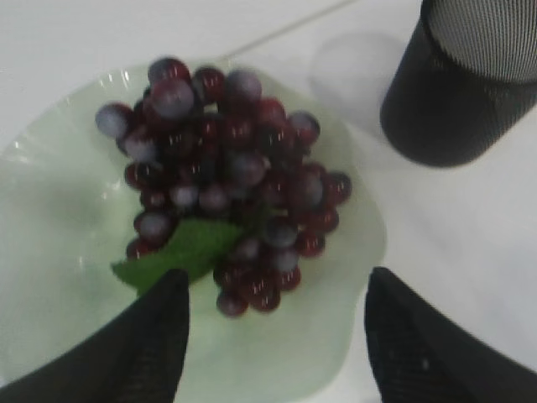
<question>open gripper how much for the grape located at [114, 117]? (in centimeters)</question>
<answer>1.7</answer>
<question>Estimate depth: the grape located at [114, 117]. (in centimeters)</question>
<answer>19.8</answer>
